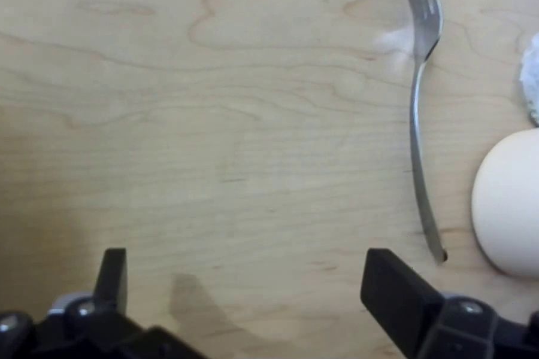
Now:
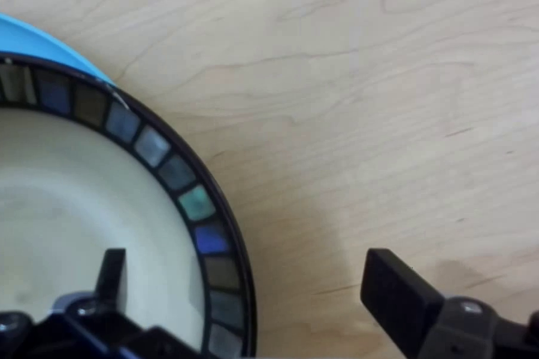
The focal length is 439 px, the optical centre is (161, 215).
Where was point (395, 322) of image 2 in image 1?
on the gripper
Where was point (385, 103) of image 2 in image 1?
[171, 132]
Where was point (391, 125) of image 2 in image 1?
[172, 155]
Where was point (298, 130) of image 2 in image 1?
[74, 134]
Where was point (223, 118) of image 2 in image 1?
out of view
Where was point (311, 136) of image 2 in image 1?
[87, 144]
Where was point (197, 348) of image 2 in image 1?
out of view
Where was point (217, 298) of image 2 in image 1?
out of view
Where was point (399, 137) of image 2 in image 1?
[176, 170]
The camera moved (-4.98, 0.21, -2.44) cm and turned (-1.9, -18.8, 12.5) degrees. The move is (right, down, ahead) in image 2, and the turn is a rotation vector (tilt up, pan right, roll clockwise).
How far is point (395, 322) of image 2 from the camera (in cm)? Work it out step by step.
In image 1: it moves with the camera, so can't triangulate
Depth by eye: about 13.7 cm
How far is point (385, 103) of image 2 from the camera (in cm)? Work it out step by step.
In image 1: (171, 132)
Lens distortion: small
Corrected for the turn = (171, 132) rotated by (1.9, 18.8, -12.5) degrees = (299, 95)
Shift in x = 299 - 385 = -86 px
Pixels from centre = 299 - 161 = 138 px
Depth = (focal length * move right - pixels from centre * move ahead) / shift = (439 * (-4.98) - 138 * (-2.44)) / (-86) = (-2186.22 - (-336.72)) / (-86) = -1849.5 / (-86) = 21.5 cm
